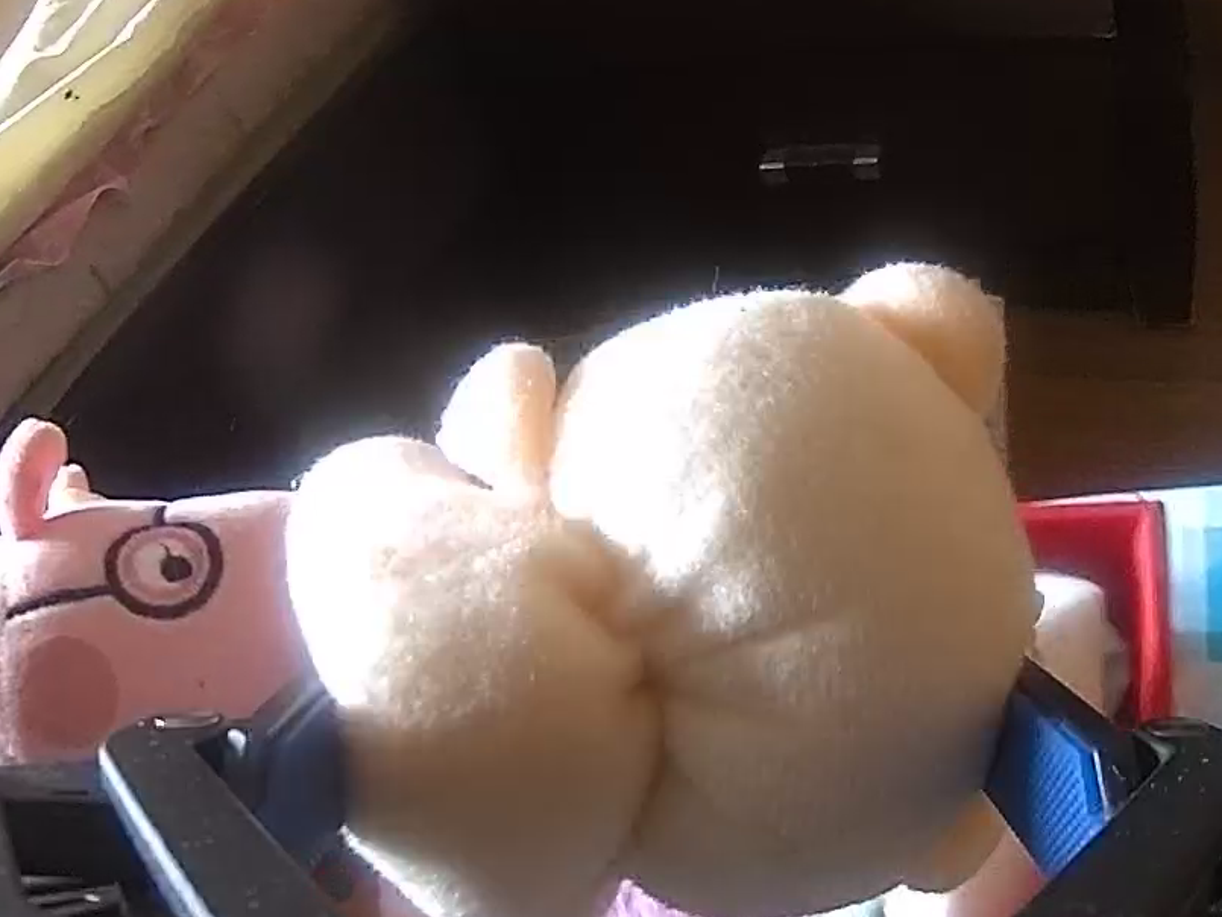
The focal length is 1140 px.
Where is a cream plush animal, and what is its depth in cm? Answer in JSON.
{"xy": [694, 615], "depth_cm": 10.4}
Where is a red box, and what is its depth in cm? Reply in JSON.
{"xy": [1107, 539], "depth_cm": 29.9}
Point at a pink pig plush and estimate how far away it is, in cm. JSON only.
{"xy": [103, 615], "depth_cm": 15.9}
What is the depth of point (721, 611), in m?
0.103
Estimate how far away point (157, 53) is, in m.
0.560
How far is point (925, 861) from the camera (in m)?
0.111
